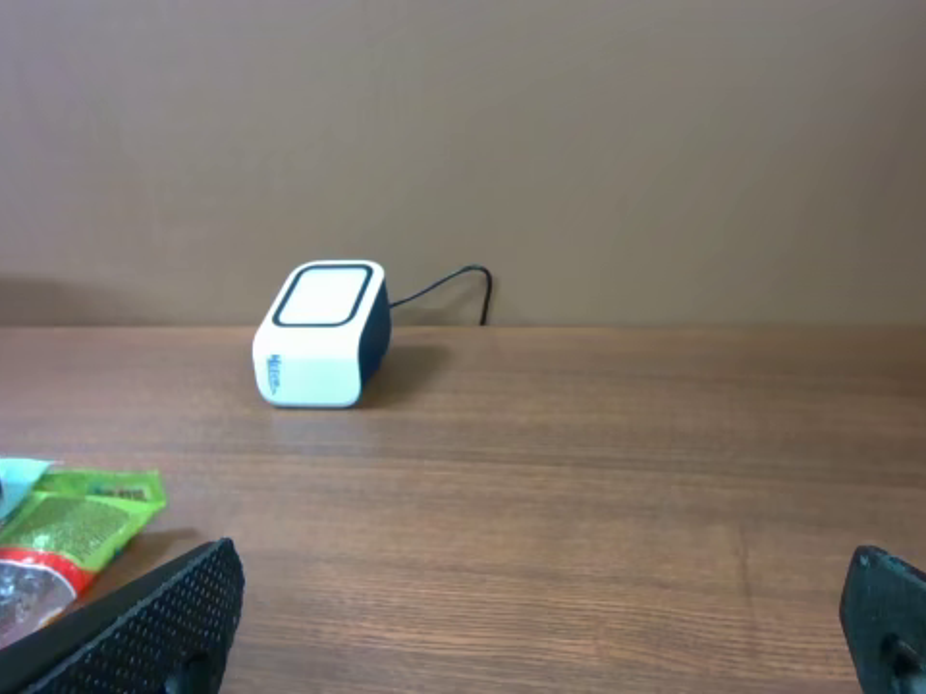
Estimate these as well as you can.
the green plastic packet @ (x=87, y=507) lateral position vs fingertips	left by 25.8 centimetres
tool tip to the green plastic packet @ (x=87, y=507) along axis	20.6 centimetres
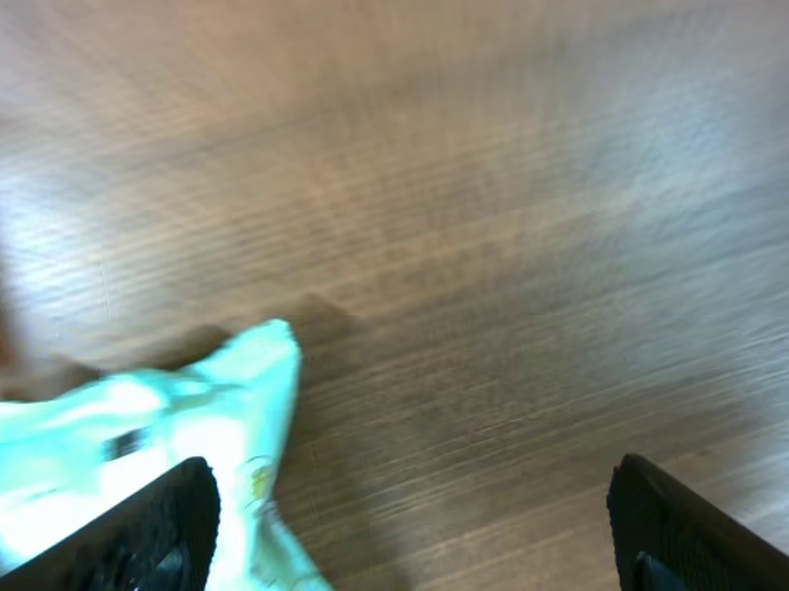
the pale mint wipes packet @ (x=41, y=462) lateral position vs fingertips	left by 9.0 centimetres
tool tip to the pale mint wipes packet @ (x=41, y=462) along axis	2.6 centimetres
